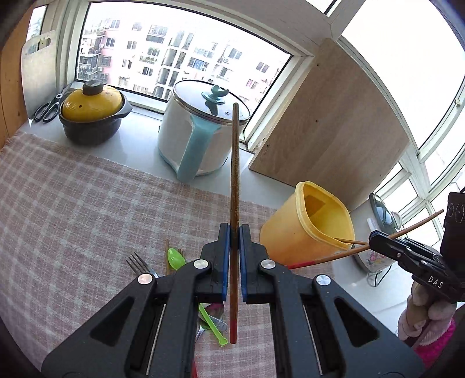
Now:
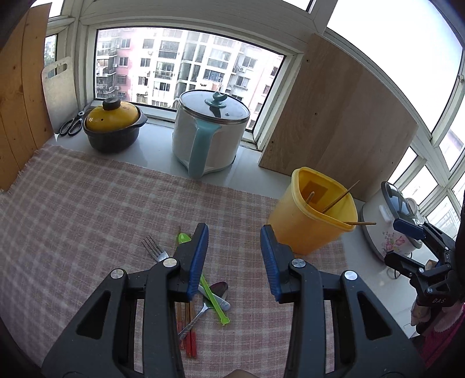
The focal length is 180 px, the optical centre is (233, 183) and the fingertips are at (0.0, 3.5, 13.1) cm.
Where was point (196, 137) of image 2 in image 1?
[192, 136]
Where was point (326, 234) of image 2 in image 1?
[324, 253]
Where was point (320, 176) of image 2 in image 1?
[320, 191]
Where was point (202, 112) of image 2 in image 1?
[199, 108]
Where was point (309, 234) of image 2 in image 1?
[308, 253]
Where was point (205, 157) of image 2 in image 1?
[200, 160]
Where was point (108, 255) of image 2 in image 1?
[89, 275]
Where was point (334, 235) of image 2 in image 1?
[331, 253]
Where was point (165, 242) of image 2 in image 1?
[153, 259]
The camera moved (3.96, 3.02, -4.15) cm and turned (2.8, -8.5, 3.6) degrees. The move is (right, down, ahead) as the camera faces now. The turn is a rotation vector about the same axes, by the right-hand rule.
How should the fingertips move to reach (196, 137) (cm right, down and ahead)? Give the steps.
Match in image 1: (192, 136)
Lens distortion: small
With the camera's turn undone = (192, 136) rotated by (-2.8, 8.5, -3.6) degrees = (217, 148)
Disparity in x = 217 - 196 = 21 px
Pixels from centre = 217 - 233 = -16 px
Depth = (focal length × move right - pixels from centre × move ahead) / disparity = (180 × 3.96 - (-16) × (-4.15)) / 21 = (712.8 - 66.4) / 21 = 646.4 / 21 = 30.8 cm
Right of the camera ≈ -6.6 cm
Down from the camera ≈ -8.2 cm
From the fingertips = (right, down, depth) - fingertips = (-6.6, -8.2, 30.8) - (0.0, 3.5, 13.1) = (-6.6, -11.7, 17.7) cm
Would the fingertips close on that exact spot? no
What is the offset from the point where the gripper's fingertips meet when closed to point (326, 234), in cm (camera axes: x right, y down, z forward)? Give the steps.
Match in image 1: (324, 253)
Lens distortion: too large to triangulate
Estimated depth ≈ 27.0 cm
Right of the camera ≈ 16.1 cm
Down from the camera ≈ 8.8 cm
From the fingertips = (right, down, depth) - fingertips = (16.1, 8.8, 27.0) - (0.0, 3.5, 13.1) = (16.1, 5.3, 13.9) cm
Would the fingertips close on that exact spot? no
